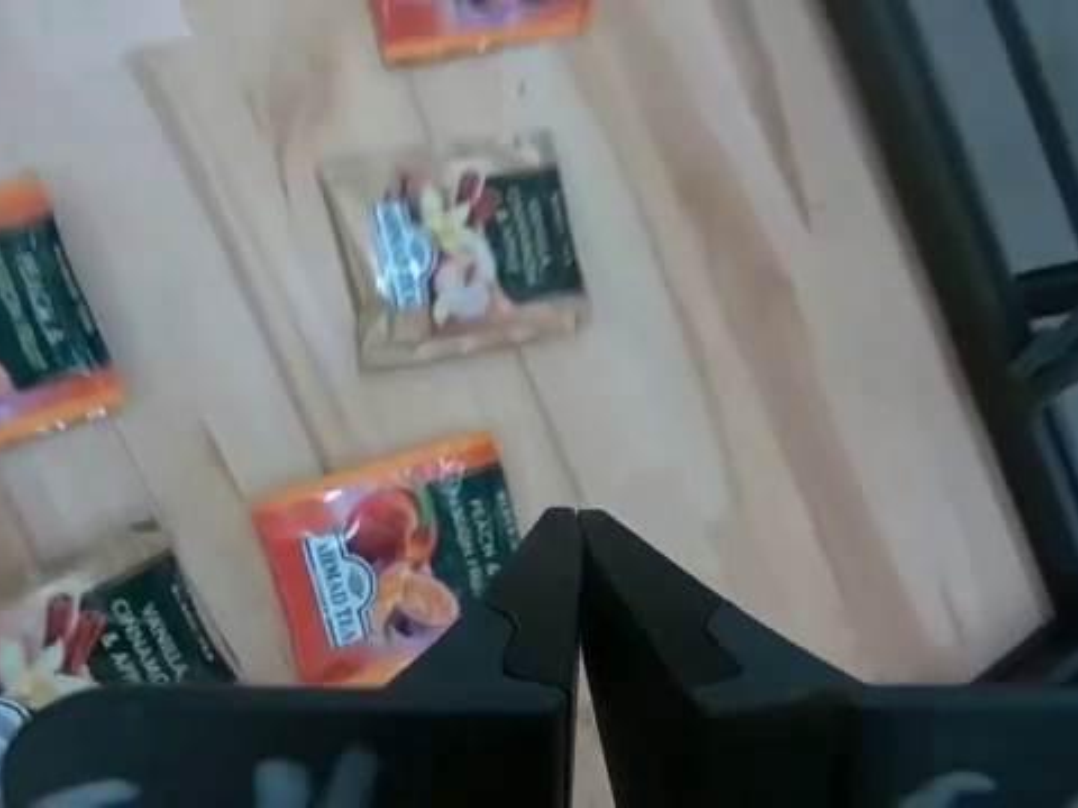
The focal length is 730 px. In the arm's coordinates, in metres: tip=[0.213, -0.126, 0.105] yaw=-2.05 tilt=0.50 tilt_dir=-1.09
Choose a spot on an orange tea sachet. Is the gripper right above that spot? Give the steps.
Orange tea sachet: pixel (391, 537)
Spot straight below the gripper: (421, 481)
Error right in the picture ≈ -0.009 m
Error up in the picture ≈ -0.017 m
Picture right, in the arm's axes = (cos(yaw), sin(yaw)) = (cos(-2.05), sin(-2.05)) = (-0.461, -0.887)
Picture up, in the arm's axes = (-sin(yaw), cos(yaw)) = (0.887, -0.461)
Move = error right × picture right + error up × picture up = -0.009 × (-0.461, -0.887) + (-0.017) × (0.887, -0.461) = (-0.011, 0.016) m
New position = tip + move = (0.213, -0.126) + (-0.011, 0.016) = (0.202, -0.110) m
Distance to move = √((-0.011)² + 0.016²) = 0.019 m
Lined up (within 0.02 m)? 0.019 < 0.02, so yes
